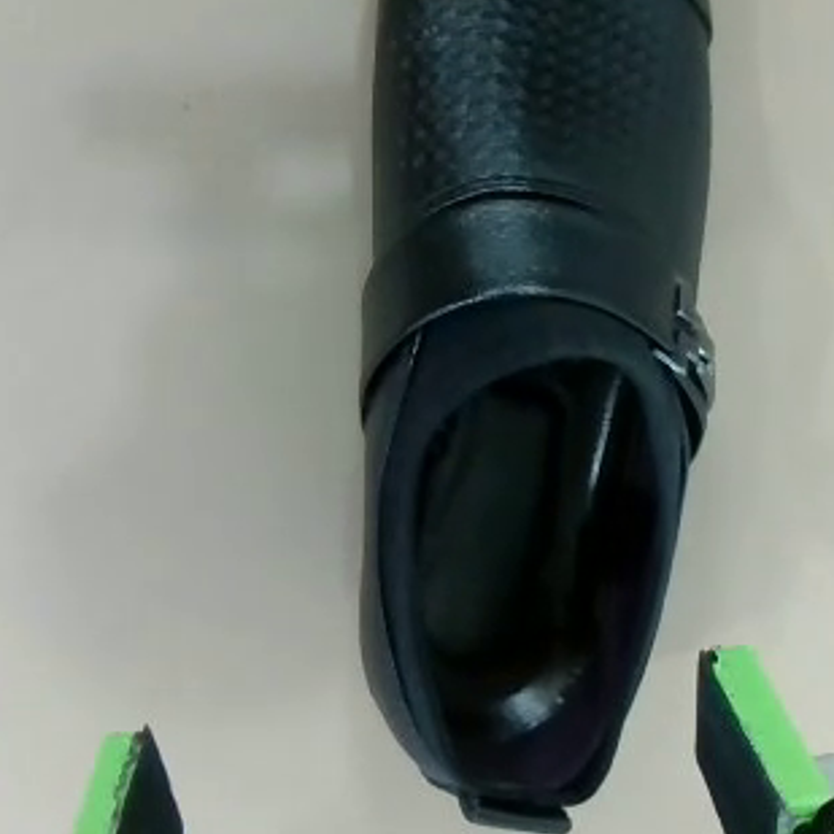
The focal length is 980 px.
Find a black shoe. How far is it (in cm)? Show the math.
Pixel: (584, 114)
Opposite edges: (368, 284), (695, 284)
Size in pixels = 695 − 368 = 327 px
True size ≈ 7.2 cm
Distance from the camera = focal length × true size ÷ size in pixels = 980 × 7.2 ÷ 327 = 21.6 cm
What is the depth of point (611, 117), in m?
0.201
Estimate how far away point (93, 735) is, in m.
0.314
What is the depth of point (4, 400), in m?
0.278
